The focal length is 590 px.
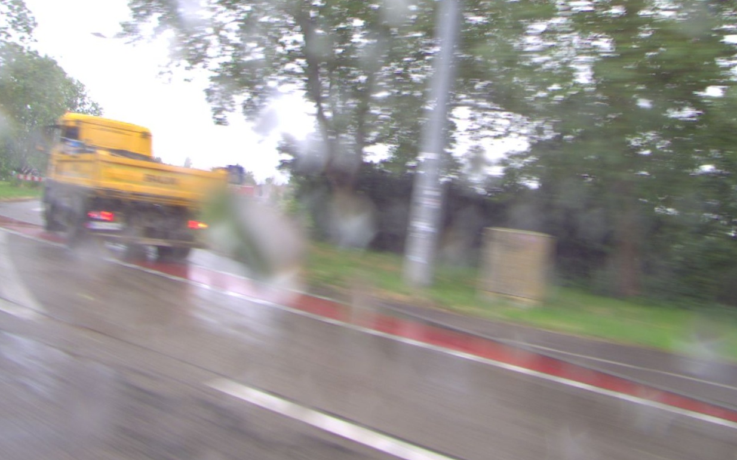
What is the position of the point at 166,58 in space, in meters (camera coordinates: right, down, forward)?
(-8.51, -6.98, 25.48)

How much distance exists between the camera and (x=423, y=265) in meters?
12.1

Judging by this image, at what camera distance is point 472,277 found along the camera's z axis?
49.6 ft

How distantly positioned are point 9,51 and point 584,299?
102 feet

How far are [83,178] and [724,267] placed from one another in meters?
16.2

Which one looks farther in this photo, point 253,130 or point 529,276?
point 253,130

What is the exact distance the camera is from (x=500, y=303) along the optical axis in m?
11.5

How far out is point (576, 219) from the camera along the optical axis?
18.6 m

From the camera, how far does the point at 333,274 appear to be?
42.8 ft

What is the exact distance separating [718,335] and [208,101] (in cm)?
1729

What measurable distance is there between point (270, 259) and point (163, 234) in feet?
9.46

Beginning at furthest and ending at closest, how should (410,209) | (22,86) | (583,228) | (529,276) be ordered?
(22,86), (410,209), (583,228), (529,276)

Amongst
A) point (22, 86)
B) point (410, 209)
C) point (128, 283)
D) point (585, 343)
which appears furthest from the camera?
point (22, 86)

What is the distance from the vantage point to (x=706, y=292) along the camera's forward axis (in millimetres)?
14732

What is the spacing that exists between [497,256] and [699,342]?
3.96 m

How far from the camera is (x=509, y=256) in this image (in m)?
11.5

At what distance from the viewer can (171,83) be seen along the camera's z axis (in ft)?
84.8

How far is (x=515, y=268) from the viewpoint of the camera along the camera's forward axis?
11457mm

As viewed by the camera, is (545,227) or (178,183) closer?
(178,183)

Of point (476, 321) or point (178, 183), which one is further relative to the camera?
point (178, 183)

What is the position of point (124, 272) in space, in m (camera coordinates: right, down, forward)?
(-4.32, 0.72, 10.87)

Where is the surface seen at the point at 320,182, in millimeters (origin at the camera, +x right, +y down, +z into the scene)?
(-1883, -1822, 23678)

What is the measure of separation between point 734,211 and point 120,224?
23.4 m
